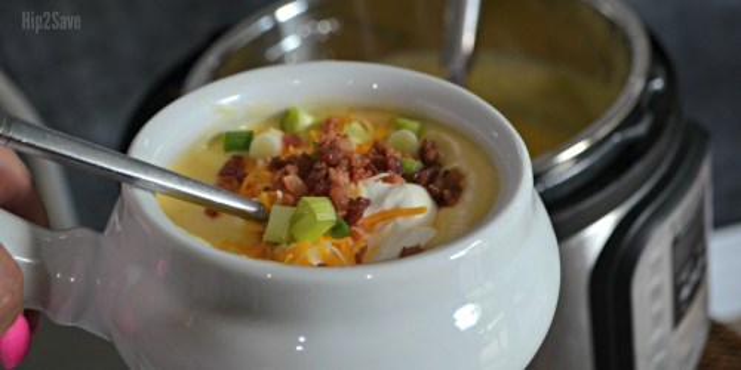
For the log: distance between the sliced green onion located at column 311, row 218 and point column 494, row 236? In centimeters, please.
5.2
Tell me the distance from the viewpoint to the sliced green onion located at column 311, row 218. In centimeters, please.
44.5
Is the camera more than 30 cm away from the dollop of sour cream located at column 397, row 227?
Yes
